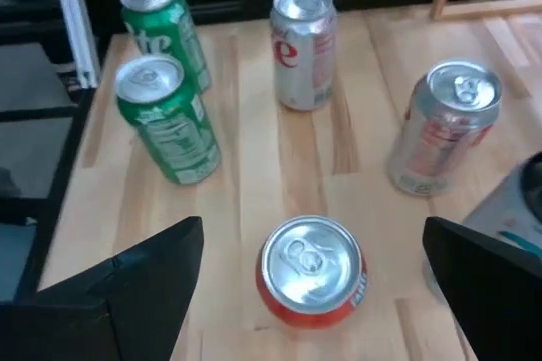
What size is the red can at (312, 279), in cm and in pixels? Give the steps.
Physical size: about 6.1 cm
Edges: (292, 218), (328, 326)
Apparent size = sqrt((328 - 292)^2 + (326 - 218)^2) = 114 px
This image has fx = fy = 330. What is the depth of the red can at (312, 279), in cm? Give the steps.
Distance = focal length * physical size / apparent size = 330 * 6.1 / 114 = 17.7 cm
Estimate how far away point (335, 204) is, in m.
0.329
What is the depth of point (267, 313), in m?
0.279
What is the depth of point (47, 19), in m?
0.498
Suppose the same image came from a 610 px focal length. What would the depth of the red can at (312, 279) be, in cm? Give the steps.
Distance = focal length * physical size / apparent size = 610 * 6.1 / 114 = 32.6 cm
